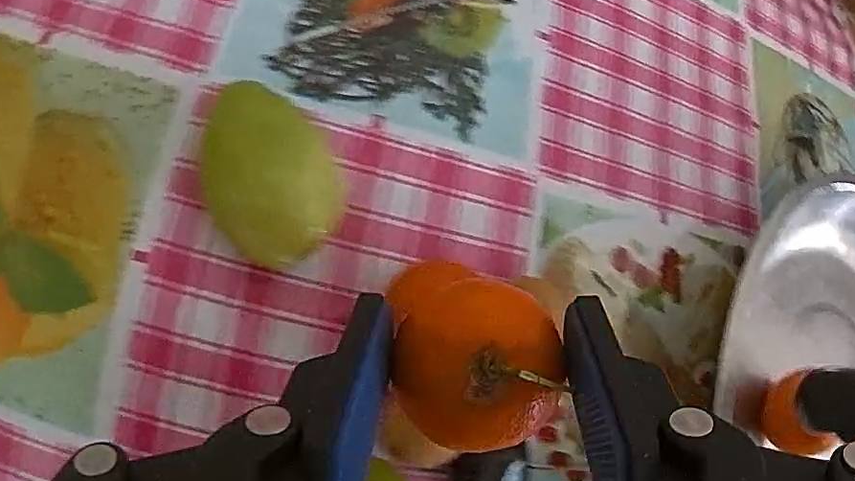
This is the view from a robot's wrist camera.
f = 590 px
**Question:** What would you say the width of the orange near [463, 347] is, in cm?
**Answer:** It measures about 3.5 cm.

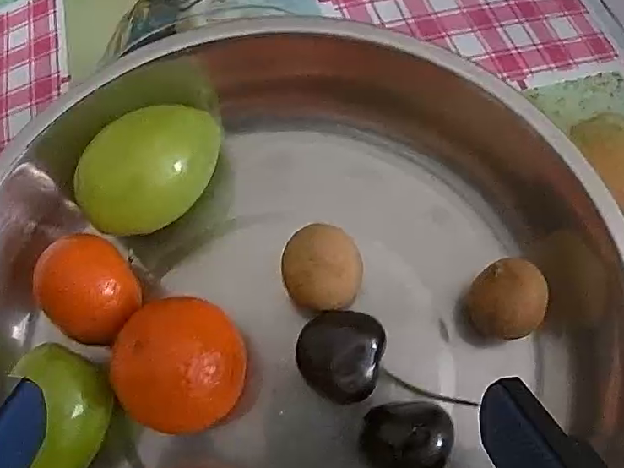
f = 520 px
**Question:** What would you say the width of the green fruit near [146, 169] is, in cm?
**Answer:** It measures about 5.2 cm.

